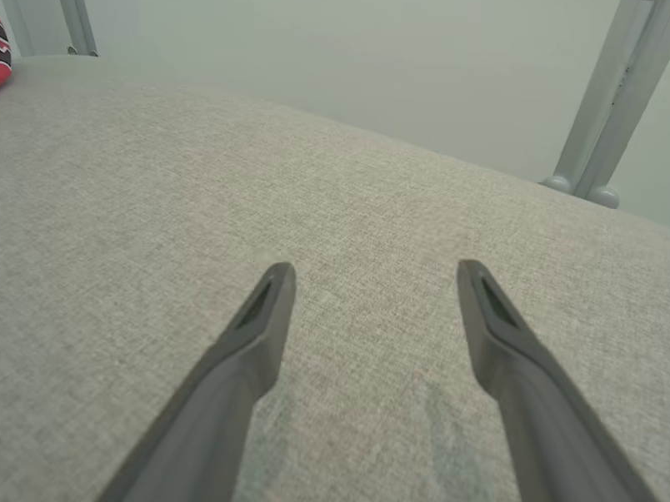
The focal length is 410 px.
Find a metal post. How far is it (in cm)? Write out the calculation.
Pixel: (627, 67)
Opposite edges: (600, 50), (661, 75)
Span in the image = sqrt((661 - 600)^2 + (75 - 50)^2) = 66 px
Physical span ≈ 6.5 cm
Depth = focal length * physical span / span in the image = 410 * 6.5 / 66 = 40.4 cm
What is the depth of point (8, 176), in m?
0.218
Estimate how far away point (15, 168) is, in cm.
22.6
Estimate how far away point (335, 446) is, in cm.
11.0
